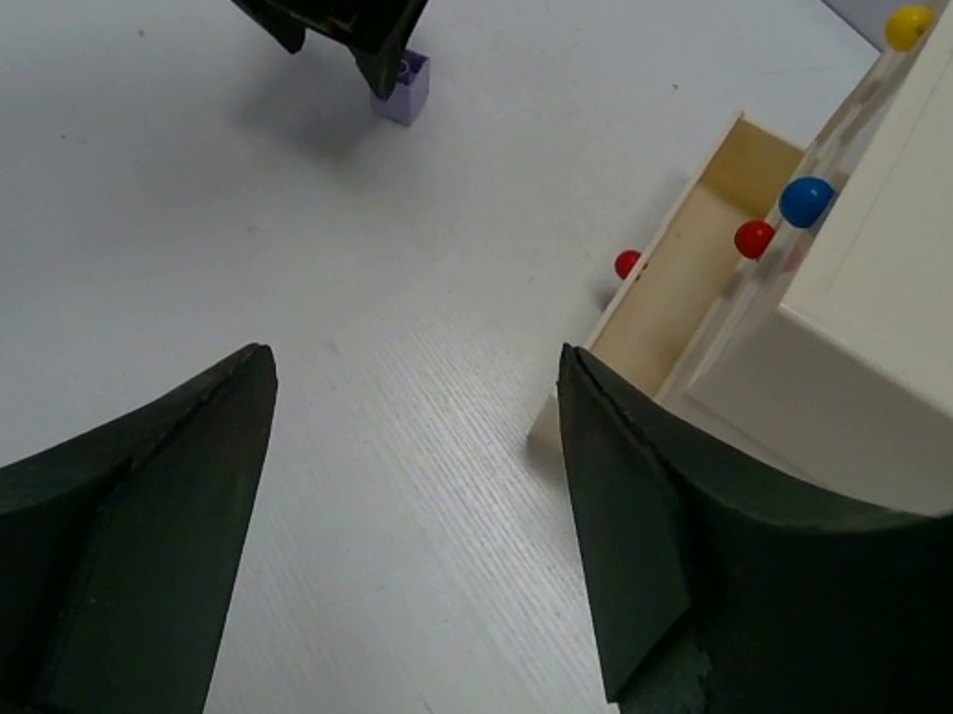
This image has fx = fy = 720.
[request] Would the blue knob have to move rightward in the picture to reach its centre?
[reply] no
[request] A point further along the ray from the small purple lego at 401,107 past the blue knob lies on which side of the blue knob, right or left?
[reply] right
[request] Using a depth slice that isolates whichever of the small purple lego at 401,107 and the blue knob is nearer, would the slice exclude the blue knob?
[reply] no
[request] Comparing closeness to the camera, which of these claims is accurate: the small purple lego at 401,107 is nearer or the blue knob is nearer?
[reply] the blue knob is nearer
